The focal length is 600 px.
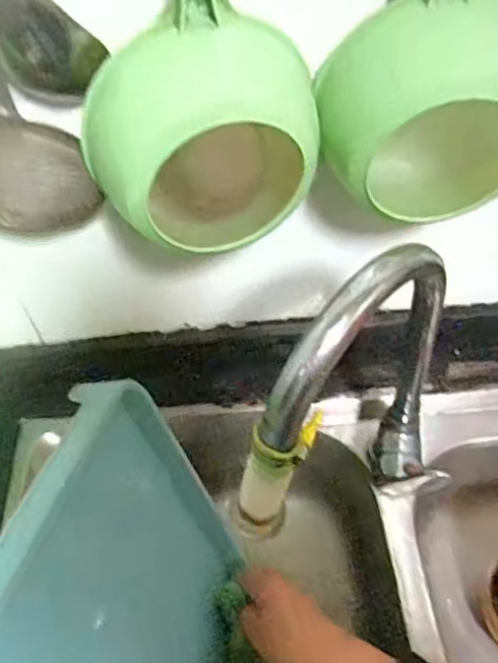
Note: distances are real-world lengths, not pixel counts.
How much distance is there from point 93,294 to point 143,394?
16.6 centimetres

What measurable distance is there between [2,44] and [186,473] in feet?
1.235

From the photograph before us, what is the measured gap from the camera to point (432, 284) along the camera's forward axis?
43.6 cm

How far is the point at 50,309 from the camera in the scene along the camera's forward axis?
2.106 ft

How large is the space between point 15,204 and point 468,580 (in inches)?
24.94

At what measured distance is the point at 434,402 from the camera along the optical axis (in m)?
0.719

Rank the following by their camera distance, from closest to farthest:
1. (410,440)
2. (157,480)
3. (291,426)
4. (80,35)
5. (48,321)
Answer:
(291,426)
(80,35)
(157,480)
(410,440)
(48,321)

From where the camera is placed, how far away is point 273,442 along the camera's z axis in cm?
35.5

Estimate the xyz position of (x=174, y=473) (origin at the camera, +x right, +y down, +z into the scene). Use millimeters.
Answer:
(-67, 129, 548)

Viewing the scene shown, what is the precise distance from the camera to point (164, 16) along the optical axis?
380 millimetres

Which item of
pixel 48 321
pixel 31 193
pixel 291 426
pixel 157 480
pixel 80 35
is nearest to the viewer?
pixel 291 426

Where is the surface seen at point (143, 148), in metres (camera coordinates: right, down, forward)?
(-0.067, -0.116, 0.380)

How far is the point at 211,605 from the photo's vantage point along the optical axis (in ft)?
1.764

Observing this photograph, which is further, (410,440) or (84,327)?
(84,327)

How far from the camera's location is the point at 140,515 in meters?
0.494

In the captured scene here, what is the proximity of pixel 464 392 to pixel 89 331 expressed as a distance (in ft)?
1.423

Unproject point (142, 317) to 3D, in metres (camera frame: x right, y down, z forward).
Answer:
(-0.117, -0.016, 0.658)

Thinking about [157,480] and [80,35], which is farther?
[157,480]

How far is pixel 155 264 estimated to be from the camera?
2.028 feet

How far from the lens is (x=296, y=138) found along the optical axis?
1.314ft

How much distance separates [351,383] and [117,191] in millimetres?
368

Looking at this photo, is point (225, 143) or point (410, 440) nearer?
point (225, 143)

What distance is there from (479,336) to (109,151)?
476mm
